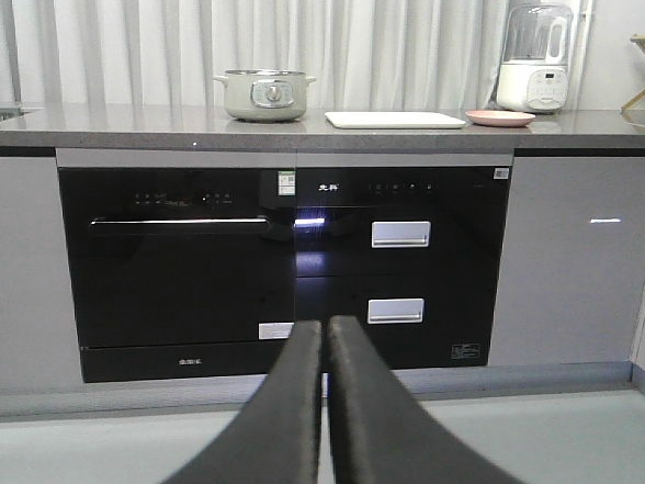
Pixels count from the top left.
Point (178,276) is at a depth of 145 centimeters.
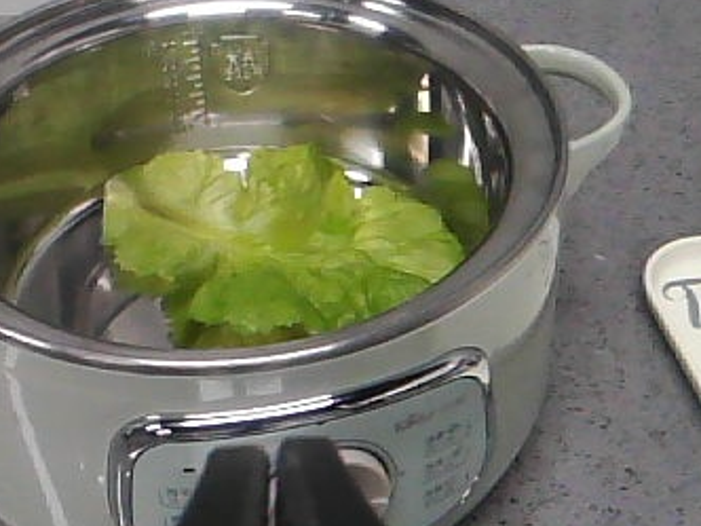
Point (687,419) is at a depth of 44 centimeters.
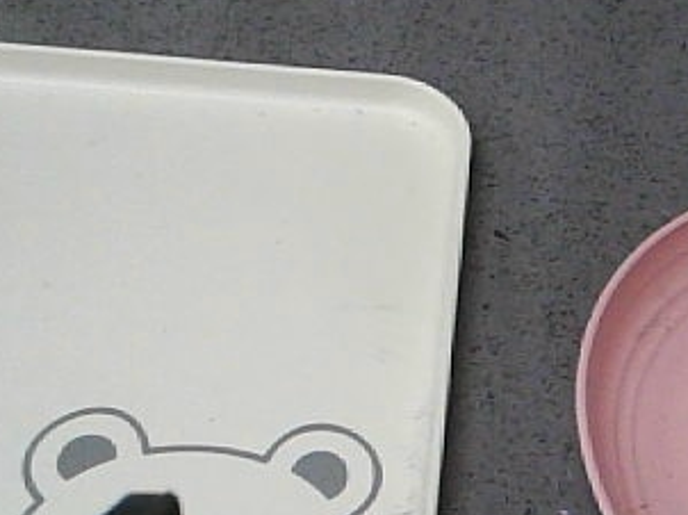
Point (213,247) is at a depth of 40 centimeters.
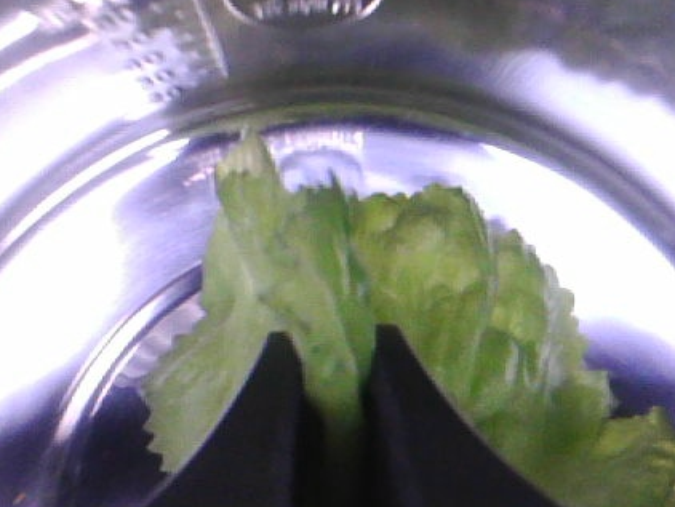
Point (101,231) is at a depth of 16 centimeters.
